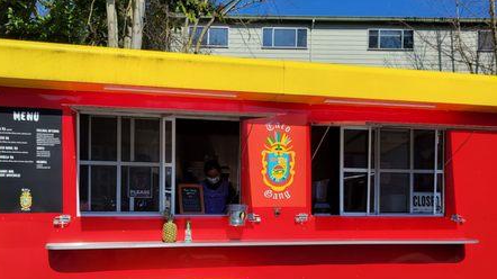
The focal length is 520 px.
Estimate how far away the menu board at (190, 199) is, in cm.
568.0
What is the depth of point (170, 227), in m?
5.02
